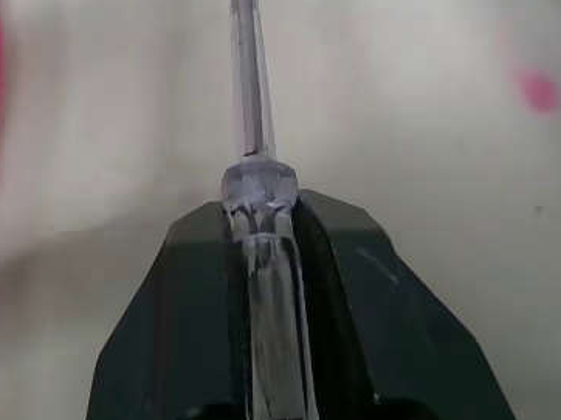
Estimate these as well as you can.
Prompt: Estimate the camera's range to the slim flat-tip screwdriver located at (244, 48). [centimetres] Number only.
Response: 11.1

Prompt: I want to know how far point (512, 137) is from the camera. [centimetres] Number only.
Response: 11.7

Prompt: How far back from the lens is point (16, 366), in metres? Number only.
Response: 0.103

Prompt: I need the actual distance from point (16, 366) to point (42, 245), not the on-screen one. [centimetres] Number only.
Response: 2.2

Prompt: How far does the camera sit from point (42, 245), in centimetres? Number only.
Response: 11.1

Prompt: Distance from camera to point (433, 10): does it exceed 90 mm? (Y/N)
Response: Y

